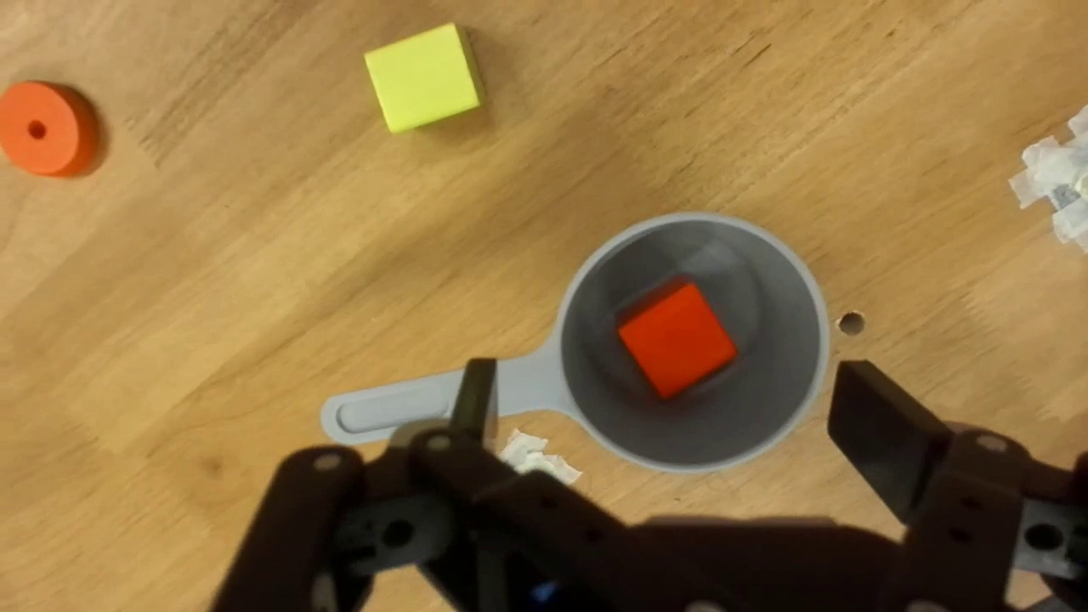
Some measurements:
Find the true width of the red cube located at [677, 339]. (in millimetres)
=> 33 mm
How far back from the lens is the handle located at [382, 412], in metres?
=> 0.213 m
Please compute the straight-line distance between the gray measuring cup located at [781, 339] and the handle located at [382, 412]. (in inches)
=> 5.6 in
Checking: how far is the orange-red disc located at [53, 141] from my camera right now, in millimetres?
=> 248 mm
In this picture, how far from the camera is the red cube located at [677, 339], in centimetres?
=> 22.8 cm
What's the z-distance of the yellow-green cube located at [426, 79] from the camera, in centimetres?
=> 21.6 cm
